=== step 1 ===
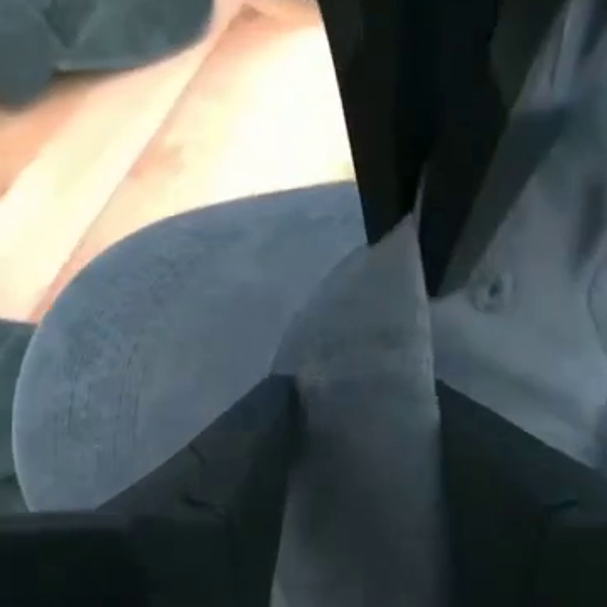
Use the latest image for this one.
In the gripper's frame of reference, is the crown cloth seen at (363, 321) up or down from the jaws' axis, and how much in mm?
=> 21 mm up in the wrist view.
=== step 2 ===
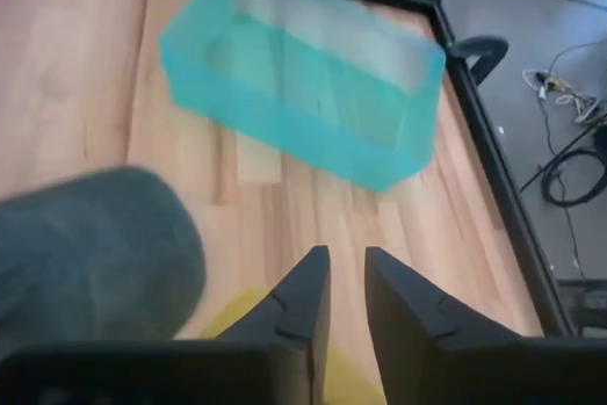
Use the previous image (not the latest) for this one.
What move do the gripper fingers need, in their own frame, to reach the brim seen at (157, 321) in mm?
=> 44 mm to the left, 9 mm up and 19 mm forward, relative to the hand.
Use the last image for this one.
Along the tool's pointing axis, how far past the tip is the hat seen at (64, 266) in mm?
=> The hat seen at (64, 266) is 94 mm ahead.
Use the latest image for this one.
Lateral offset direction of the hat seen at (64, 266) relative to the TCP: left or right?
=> I'd say left.
